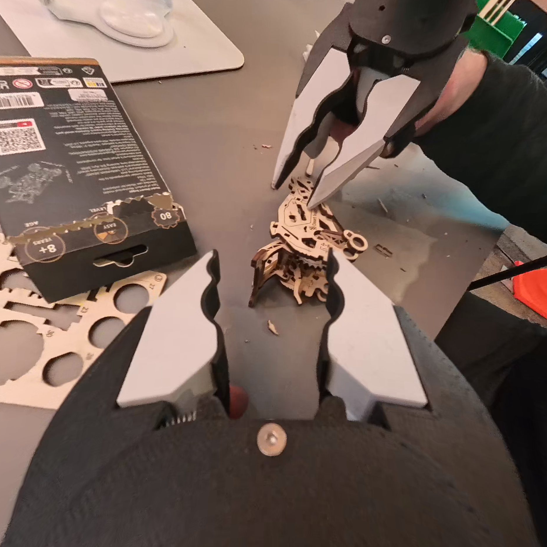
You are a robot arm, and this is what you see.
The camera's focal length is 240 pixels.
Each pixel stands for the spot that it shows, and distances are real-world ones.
**Distance between the spot at <152, 205> and the spot at <10, 89> please
No need to be exact. Tell me briefly.**
roughly 14 cm

**Give me the range from the camera to the spot at <309, 269>. No need to be exact. Answer in a sentence.**
The spot at <309, 269> sits about 18 cm away.

**how much deeper in the frame is the spot at <461, 210> than the spot at <192, 78>
No need to be exact. Tell me briefly.**
5 cm.

**How far away does the spot at <201, 275> sit from the point where this was shot? No need to be exact. Answer in a sentence.**
I'd estimate 11 cm.

**Checking: how far is the spot at <440, 334> from the spot at <192, 78>? No need to be exact. Answer in a sentence.**
I get 40 cm.

